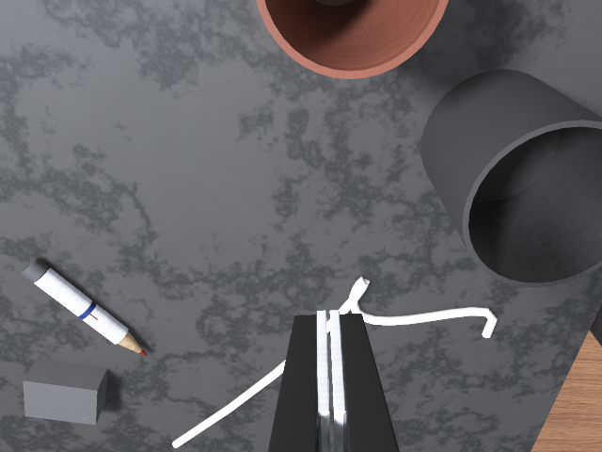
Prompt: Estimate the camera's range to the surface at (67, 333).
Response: Its depth is about 40.4 centimetres.

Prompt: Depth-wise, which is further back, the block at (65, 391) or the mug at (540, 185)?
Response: Farther: the block

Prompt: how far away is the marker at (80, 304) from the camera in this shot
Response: Approximately 37.3 centimetres.

